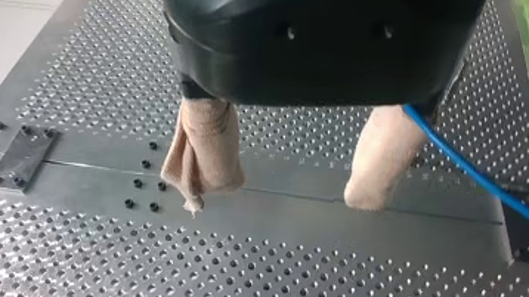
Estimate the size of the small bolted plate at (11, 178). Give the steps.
Physical size ≈ 9.5 cm
Edge pixels: (3, 190), (41, 128)
Size in pixels = √((41 − 3)² + (190 − 128)²) = 73 px
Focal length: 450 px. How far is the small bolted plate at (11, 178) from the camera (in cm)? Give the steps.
Distance from the camera = focal length × physical size ÷ size in pixels = 450 × 9.5 ÷ 73 = 58.6 cm
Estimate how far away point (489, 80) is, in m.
0.695
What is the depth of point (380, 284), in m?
0.489
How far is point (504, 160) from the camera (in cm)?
59.9
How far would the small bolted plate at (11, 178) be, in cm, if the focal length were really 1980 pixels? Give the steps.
Distance from the camera = focal length × physical size ÷ size in pixels = 1980 × 9.5 ÷ 73 = 257.7 cm
